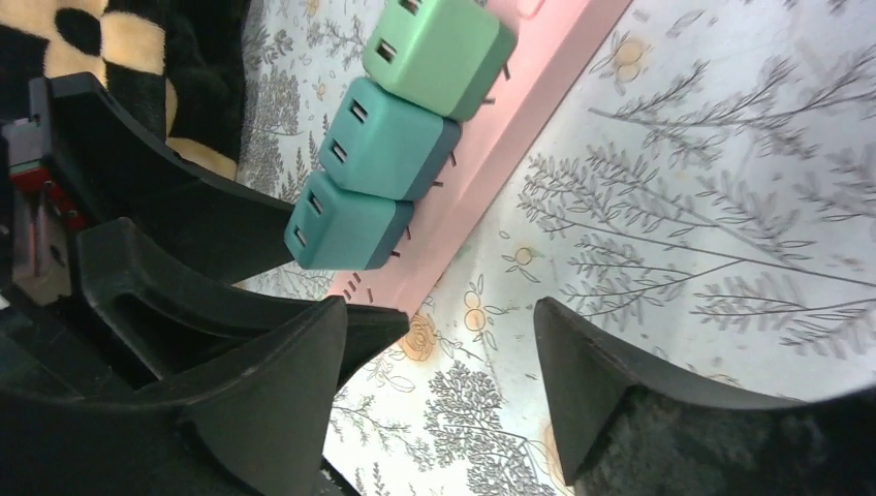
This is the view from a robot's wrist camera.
After the wrist spins the camera half a turn around its viewing axis, where would the pink power strip be relative to the turquoise plug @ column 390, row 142: left or right?
A: left
B: right
A: left
If the pink power strip were moved slightly rightward in the frame, would it get farther from the turquoise plug in the image?
A: yes
B: no
A: yes
In a NumPy image array indexed as img[row, col] with row 0 at the top, is the row index of the turquoise plug larger than that of the pink power strip?
A: yes
B: no
A: yes
